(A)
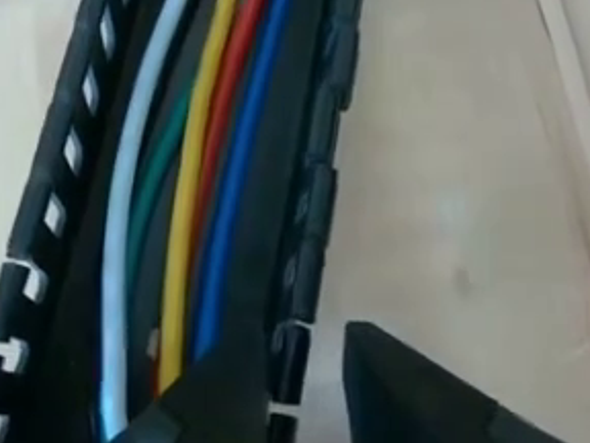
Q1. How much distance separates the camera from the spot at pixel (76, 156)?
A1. Depth: 13.7 centimetres.

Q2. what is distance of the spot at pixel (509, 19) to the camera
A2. Approximately 19.0 centimetres.

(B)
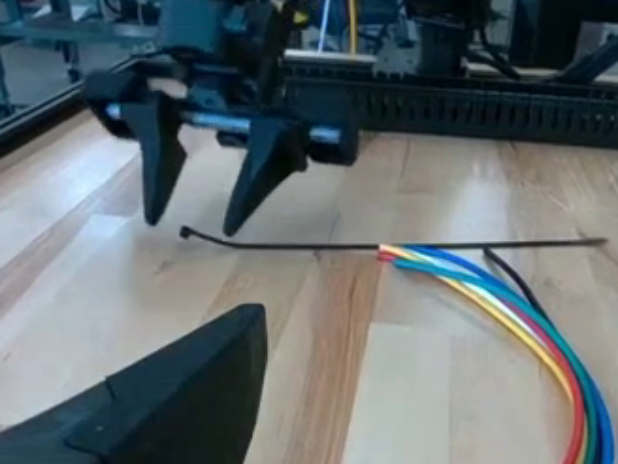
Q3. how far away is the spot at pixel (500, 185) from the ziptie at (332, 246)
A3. I'd say 16.6 centimetres.

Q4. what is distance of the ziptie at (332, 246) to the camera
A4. Maybe 43.3 centimetres.

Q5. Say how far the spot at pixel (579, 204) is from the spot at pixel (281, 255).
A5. Looks like 24.2 centimetres.

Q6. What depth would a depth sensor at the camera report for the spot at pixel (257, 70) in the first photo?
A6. Depth: 15.5 centimetres.

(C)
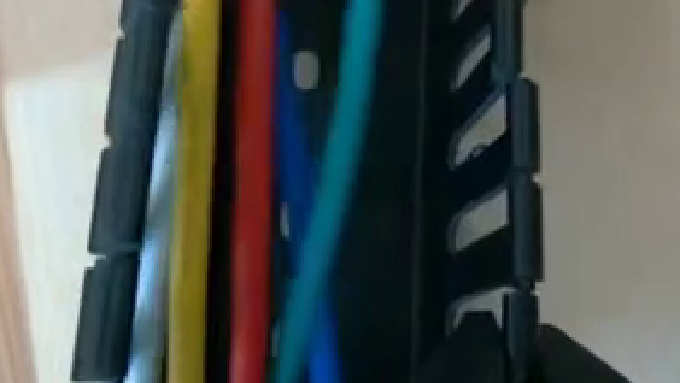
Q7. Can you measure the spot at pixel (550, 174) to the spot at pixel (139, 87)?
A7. Estimated: 7.2 centimetres.

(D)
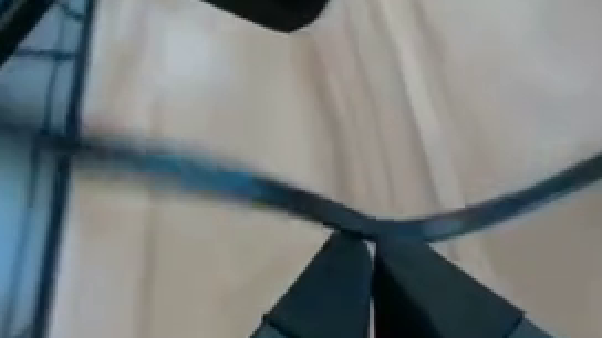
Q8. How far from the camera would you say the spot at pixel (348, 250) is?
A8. Its depth is about 9.2 centimetres.

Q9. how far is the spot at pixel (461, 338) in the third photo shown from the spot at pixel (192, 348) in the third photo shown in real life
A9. It's about 3.7 centimetres.

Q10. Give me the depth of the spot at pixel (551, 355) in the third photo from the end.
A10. Somewhere near 32.3 centimetres.

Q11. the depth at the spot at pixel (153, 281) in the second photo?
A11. The camera is 40.9 centimetres from the spot at pixel (153, 281) in the second photo.

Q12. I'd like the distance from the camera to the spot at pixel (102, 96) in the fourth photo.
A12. It's about 40.3 centimetres away.

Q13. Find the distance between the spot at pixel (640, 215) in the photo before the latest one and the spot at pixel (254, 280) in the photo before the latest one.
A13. That's roughly 6.9 centimetres.

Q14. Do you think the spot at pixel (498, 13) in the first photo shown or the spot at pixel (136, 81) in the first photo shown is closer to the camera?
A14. The spot at pixel (136, 81) in the first photo shown is nearer the lens.

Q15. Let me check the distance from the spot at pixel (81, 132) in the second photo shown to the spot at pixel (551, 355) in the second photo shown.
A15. Around 47.9 centimetres.

